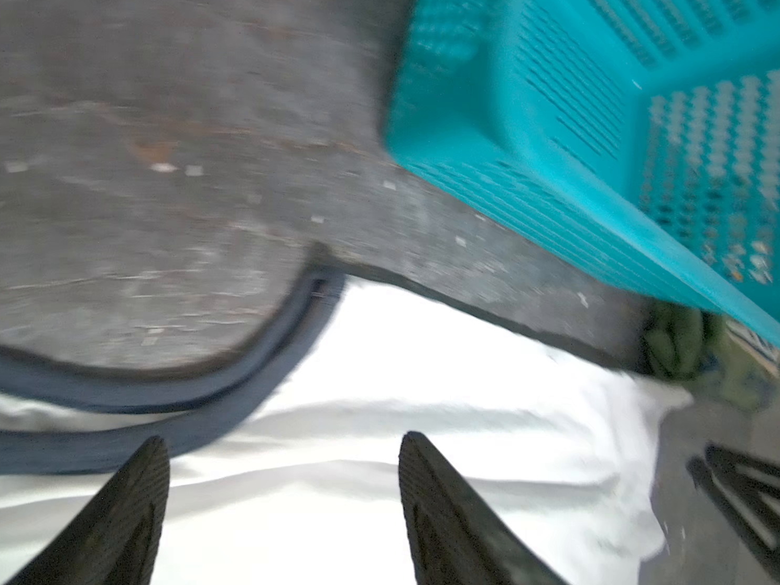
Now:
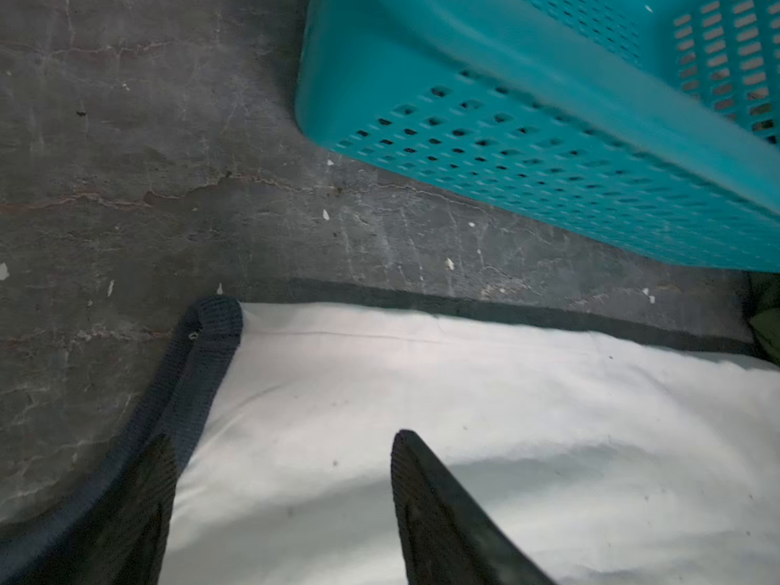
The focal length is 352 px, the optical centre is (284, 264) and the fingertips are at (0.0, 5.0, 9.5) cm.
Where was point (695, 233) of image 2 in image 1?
[622, 265]
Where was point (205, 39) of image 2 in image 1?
[336, 36]
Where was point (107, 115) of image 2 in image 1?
[267, 77]
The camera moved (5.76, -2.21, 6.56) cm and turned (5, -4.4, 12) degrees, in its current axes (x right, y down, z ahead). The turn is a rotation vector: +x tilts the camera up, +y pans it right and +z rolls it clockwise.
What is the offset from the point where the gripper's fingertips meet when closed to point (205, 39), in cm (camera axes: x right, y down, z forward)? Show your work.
Same point in image 1: (336, 36)
Lens distortion: small
Without the rotation = (336, 36) rotated by (-5, 4.4, -12) degrees = (317, 67)
Disparity in x = 317 - 205 = 112 px
Pixels from centre = 317 - 284 = 33 px
Depth = (focal length * move right - pixels from centre * move ahead) / disparity = (352 * 5.76 - 33 * 6.56) / 112 = (2027.52 - 216.48) / 112 = 1811.04 / 112 = 16.2 cm
Right of the camera: about -3.6 cm
Down from the camera: about -9.7 cm
From the fingertips = (right, down, depth) - fingertips = (-3.6, -9.7, 16.2) - (0.0, 5.0, 9.5) = (-3.6, -14.7, 6.7) cm
If I closed now, would that point be between the fingertips? no
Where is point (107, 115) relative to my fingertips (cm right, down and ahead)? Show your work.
Same point in image 1: (267, 77)
Lens distortion: small
Without the rotation = (267, 77) rotated by (-5, 4.4, -12) degrees = (260, 120)
Disparity in x = 260 - 107 = 153 px
Pixels from centre = 260 - 284 = -24 px
Depth = (focal length * move right - pixels from centre * move ahead) / disparity = (352 * 5.76 - (-24) * 6.56) / 153 = (2027.52 - (-157.44)) / 153 = 2184.96 / 153 = 14.3 cm
Right of the camera: about -7.2 cm
Down from the camera: about -5.7 cm
From the fingertips = (right, down, depth) - fingertips = (-7.2, -5.7, 14.3) - (0.0, 5.0, 9.5) = (-7.2, -10.7, 4.8) cm
If I closed now, would that point be between the fingertips? no
